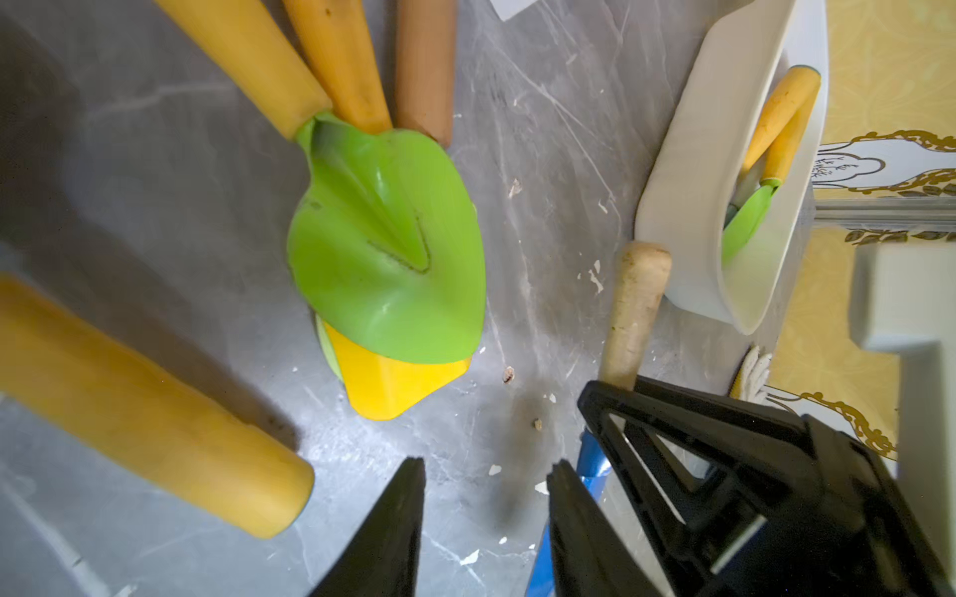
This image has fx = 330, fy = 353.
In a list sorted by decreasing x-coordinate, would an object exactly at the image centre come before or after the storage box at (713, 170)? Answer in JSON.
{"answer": "after"}
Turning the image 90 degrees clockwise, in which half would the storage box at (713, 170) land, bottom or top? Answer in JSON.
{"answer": "bottom"}
